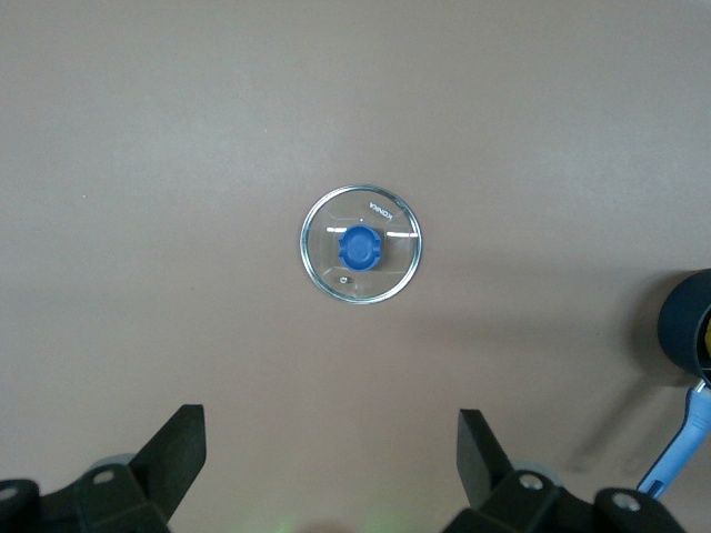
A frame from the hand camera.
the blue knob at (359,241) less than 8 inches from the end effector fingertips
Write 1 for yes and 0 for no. 0
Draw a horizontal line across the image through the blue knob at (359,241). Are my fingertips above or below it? below
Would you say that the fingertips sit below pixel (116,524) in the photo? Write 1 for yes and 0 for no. 0
